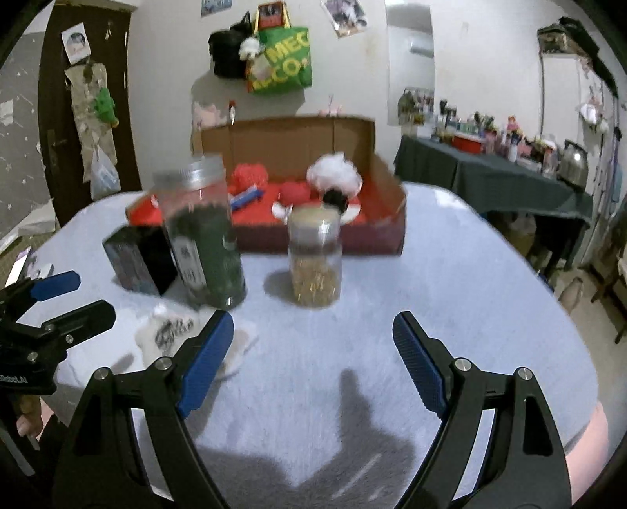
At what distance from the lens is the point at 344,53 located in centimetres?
96.3

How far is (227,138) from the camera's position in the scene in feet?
1.38

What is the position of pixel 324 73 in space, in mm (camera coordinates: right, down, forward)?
(69, -938, 1033)

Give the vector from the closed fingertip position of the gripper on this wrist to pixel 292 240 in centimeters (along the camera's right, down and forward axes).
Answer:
(-1.4, -4.3, 4.6)

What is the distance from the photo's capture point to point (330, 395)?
0.435ft

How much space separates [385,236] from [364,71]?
1247mm

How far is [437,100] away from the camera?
1118mm

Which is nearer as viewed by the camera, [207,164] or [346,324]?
[207,164]

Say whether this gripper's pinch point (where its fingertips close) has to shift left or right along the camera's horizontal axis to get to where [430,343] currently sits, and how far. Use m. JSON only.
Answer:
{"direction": "right", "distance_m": 0.044}

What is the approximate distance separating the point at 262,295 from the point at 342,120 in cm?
34.3

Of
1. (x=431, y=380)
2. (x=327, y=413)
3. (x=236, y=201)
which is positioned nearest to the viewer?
(x=431, y=380)

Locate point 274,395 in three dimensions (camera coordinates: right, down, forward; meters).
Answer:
(-0.023, 0.092, 0.133)

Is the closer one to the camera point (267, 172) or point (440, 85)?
point (267, 172)

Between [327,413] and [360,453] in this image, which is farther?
[327,413]

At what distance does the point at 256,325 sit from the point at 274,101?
129.9 centimetres

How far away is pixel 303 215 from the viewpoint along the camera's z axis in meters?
0.18

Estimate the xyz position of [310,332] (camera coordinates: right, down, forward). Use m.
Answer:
(-0.001, 0.062, 0.176)

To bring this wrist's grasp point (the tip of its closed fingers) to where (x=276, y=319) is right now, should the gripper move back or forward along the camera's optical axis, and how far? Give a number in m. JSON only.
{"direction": "forward", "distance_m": 0.058}

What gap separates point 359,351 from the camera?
0.523 feet

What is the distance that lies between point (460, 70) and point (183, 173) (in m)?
1.72

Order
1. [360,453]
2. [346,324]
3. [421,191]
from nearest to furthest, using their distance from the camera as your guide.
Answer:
[360,453] < [346,324] < [421,191]

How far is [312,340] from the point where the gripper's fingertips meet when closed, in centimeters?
5.0

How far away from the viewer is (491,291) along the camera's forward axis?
0.645 ft

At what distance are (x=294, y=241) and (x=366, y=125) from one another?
12.76 inches

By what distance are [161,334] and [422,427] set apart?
0.630 feet

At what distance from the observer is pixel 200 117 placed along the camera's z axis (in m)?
1.15

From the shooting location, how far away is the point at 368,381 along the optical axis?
13.9 cm
